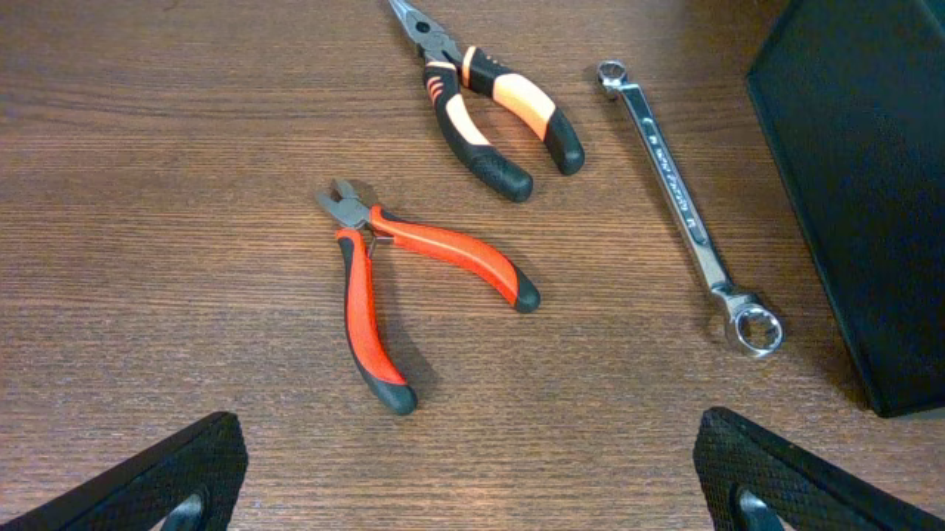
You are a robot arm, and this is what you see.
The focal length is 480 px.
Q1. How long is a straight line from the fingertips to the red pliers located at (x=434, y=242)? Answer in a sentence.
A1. The distance separating the red pliers located at (x=434, y=242) from the fingertips is 0.115 m.

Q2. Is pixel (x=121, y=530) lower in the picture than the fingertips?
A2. Yes.

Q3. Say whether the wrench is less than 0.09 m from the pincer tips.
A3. no

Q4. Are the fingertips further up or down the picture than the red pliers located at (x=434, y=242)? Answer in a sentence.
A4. The fingertips are further down in the picture.

